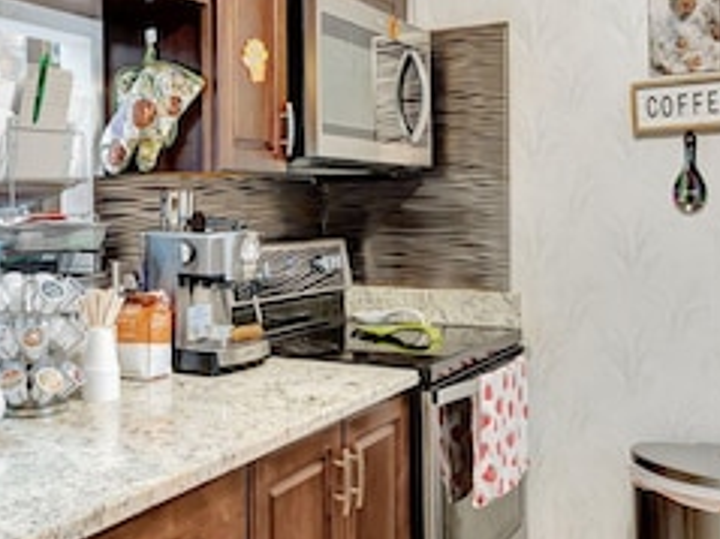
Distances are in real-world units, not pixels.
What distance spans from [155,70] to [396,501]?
108 cm

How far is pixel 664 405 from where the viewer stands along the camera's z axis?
2843 mm

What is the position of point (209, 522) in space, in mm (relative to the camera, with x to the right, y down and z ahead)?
(-238, 389, 1501)

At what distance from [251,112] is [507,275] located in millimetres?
1097

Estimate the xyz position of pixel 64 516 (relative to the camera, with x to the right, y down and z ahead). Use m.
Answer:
(-0.37, 0.30, 1.18)

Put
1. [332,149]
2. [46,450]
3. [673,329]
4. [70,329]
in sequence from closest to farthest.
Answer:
[46,450] < [70,329] < [332,149] < [673,329]

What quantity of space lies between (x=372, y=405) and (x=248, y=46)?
0.85 metres

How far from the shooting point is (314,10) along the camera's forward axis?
2289 millimetres

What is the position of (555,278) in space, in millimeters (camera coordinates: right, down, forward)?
(559, 19, 2929)

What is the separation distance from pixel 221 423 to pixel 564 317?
1.49 meters

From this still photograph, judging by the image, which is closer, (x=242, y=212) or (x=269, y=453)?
(x=269, y=453)

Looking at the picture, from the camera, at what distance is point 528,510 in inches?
119

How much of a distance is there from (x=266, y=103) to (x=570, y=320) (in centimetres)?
119

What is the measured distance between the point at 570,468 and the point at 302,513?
4.59 ft

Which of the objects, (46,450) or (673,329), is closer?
(46,450)

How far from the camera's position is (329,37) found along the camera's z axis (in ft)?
7.75

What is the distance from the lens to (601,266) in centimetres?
288

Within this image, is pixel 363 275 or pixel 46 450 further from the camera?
pixel 363 275

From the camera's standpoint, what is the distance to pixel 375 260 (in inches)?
124

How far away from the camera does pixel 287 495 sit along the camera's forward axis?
172 cm

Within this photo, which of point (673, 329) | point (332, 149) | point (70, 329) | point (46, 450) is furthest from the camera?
point (673, 329)

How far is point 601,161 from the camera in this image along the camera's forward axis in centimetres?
285

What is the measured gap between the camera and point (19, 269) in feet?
6.41
